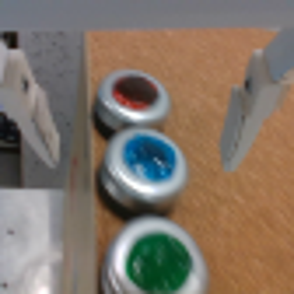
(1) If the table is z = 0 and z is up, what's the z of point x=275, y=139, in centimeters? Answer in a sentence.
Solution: It's 0 cm up.
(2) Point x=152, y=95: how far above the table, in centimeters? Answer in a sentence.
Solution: It's 4 cm up.
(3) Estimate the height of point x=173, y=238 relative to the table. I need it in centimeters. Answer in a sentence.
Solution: Its height is 4 cm.
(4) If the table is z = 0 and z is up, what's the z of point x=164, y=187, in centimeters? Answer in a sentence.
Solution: It's 4 cm up.
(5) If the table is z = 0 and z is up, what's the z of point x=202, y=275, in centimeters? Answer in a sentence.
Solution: Its height is 3 cm.
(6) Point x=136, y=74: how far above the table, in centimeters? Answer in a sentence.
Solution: It's 4 cm up.
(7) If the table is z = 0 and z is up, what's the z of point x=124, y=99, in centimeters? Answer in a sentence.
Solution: Its height is 4 cm.
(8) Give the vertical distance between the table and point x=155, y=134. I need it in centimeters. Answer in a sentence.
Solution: It's 4 cm up.
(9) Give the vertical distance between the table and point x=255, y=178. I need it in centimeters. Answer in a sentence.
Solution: It's 0 cm up.
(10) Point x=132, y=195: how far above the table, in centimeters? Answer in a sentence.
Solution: It's 3 cm up.
